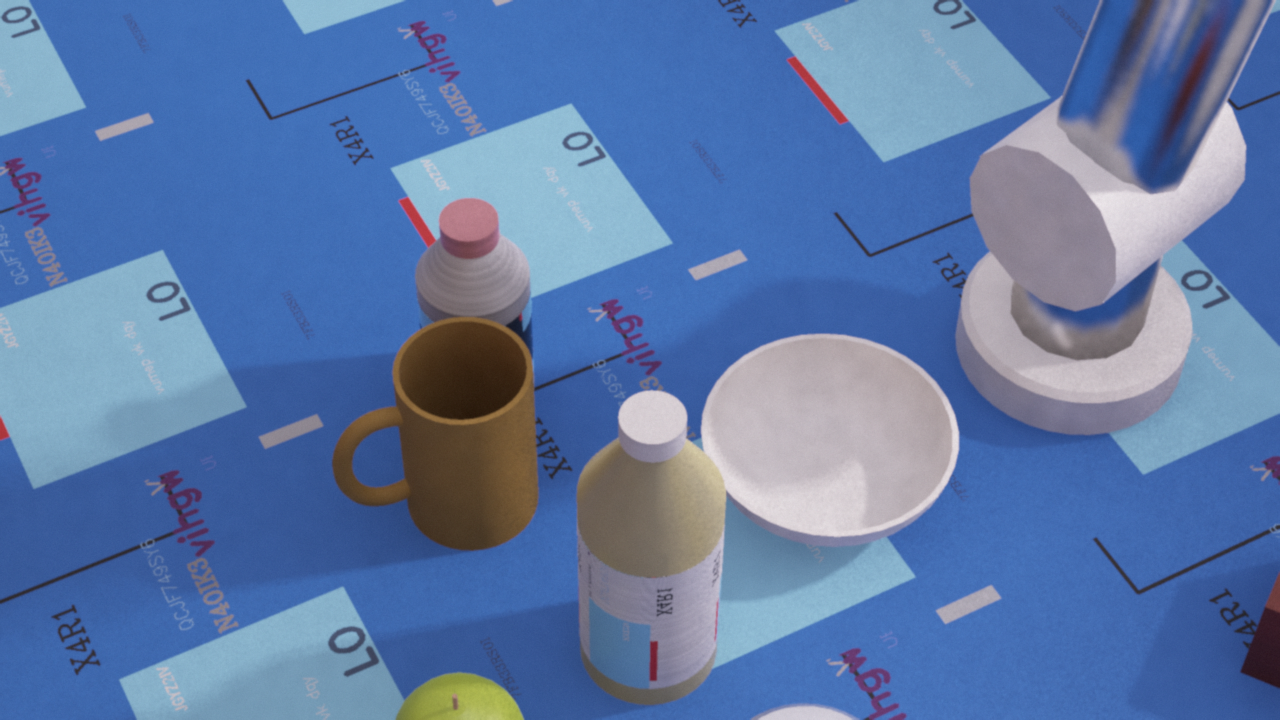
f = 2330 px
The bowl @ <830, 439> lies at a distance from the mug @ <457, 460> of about 216 mm.
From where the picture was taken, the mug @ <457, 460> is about 1139 mm away.
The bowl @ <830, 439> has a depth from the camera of 1240 mm.
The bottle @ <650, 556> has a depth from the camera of 1042 mm.
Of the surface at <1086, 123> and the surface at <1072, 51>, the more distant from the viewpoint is the surface at <1072, 51>.
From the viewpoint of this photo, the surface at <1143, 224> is 1134 mm away.
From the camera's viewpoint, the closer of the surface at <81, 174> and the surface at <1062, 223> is the surface at <1062, 223>.
